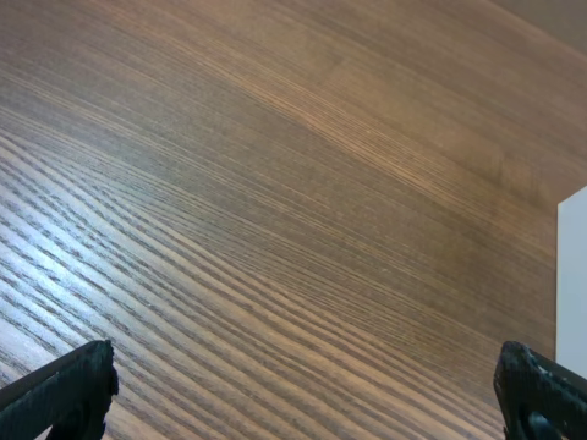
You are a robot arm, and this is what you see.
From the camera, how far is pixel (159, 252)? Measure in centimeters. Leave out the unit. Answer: 21.0
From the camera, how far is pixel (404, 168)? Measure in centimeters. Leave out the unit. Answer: 29.3
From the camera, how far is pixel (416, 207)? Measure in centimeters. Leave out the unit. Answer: 27.6
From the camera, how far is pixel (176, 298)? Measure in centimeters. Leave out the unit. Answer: 20.0
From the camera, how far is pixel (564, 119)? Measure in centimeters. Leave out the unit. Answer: 39.7
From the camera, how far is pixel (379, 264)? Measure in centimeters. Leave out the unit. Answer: 24.3
